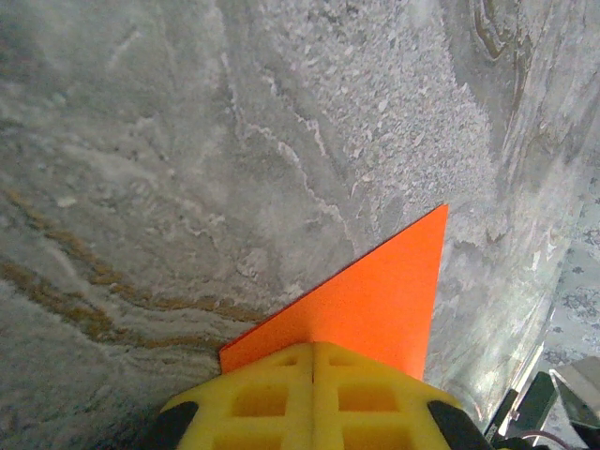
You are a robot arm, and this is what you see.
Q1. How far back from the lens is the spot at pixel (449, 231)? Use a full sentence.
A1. The estimated depth of the spot at pixel (449, 231) from the camera is 14.5 cm.

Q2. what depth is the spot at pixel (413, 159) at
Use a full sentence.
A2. The spot at pixel (413, 159) is at a depth of 10.6 cm.

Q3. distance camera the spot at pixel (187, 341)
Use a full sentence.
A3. The camera sees the spot at pixel (187, 341) at a depth of 6.5 cm.

